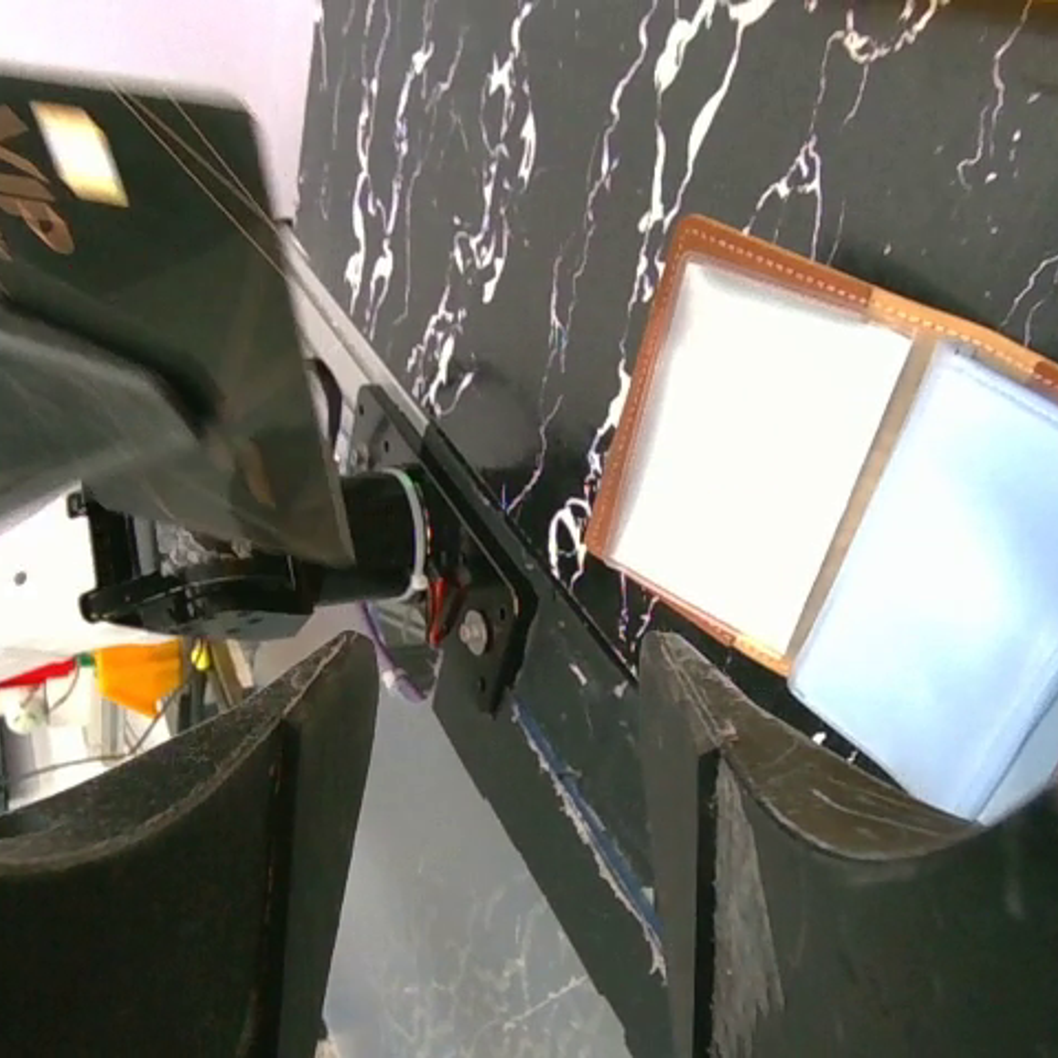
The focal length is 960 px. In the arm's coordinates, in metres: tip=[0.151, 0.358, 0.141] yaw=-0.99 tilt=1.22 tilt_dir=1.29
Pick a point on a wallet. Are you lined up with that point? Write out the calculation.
Wallet: at (942, 527)
Going straight down, the gripper lands at: (964, 597)
Error right in the picture ≈ -0.005 m
Error up in the picture ≈ 0.014 m
Picture right, in the arm's axes = (cos(yaw), sin(yaw)) = (cos(-0.99), sin(-0.99)) = (0.549, -0.836)
Picture up, in the arm's axes = (-sin(yaw), cos(yaw)) = (0.836, 0.549)
Move = error right · picture right + error up · picture up = -0.005 · (0.549, -0.836) + 0.014 · (0.836, 0.549) = (0.009, 0.012) m
Target = tip + move = (0.151, 0.358) + (0.009, 0.012) = (0.160, 0.370) m
Length of the move = √(0.009² + 0.012²) = 0.015 m
Lined up (within 0.02 m)? 0.015 < 0.02, so yes
